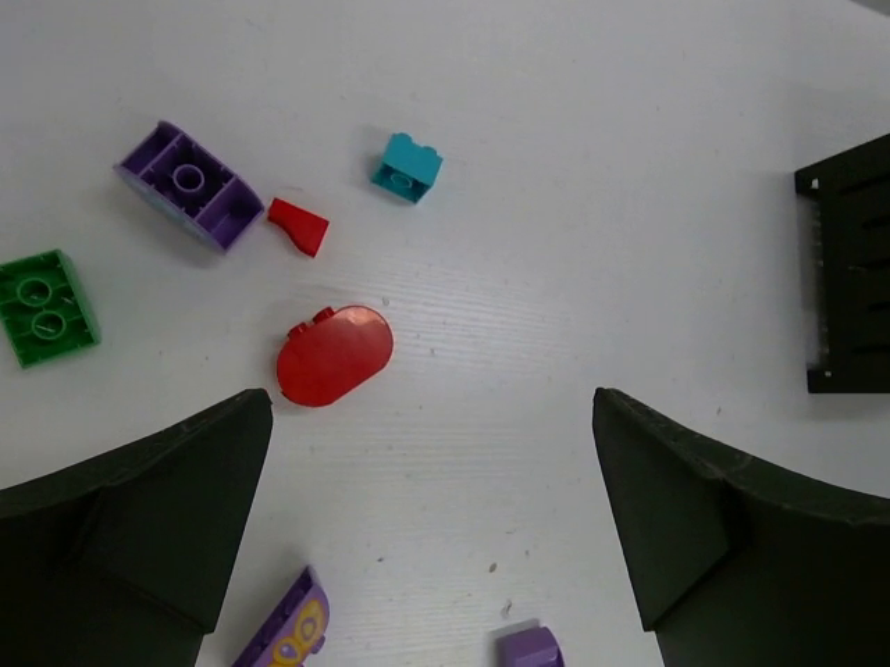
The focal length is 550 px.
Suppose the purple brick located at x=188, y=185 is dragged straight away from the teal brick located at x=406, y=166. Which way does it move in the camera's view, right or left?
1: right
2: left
2: left

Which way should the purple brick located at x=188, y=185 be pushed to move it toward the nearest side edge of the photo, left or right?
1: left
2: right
1: left

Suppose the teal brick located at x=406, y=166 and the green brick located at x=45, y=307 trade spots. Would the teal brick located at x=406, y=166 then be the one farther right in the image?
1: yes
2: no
2: no

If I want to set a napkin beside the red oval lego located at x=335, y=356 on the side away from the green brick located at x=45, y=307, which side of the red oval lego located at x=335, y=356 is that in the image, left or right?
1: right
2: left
1: right

